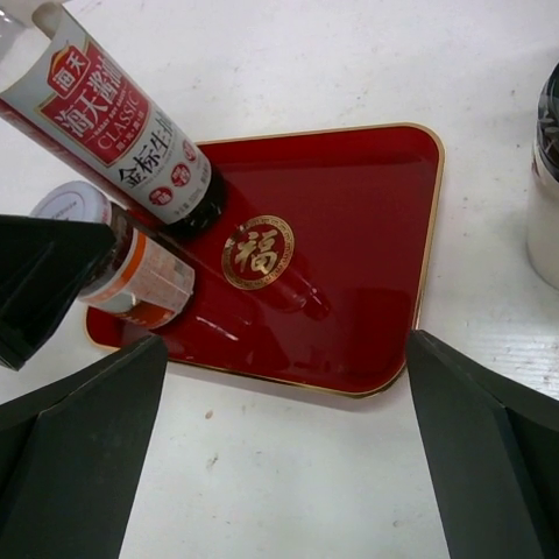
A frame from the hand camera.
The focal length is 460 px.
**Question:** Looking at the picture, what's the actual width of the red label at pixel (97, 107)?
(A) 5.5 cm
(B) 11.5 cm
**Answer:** (A)

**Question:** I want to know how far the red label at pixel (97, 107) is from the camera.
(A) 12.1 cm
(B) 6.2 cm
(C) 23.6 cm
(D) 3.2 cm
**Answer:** (C)

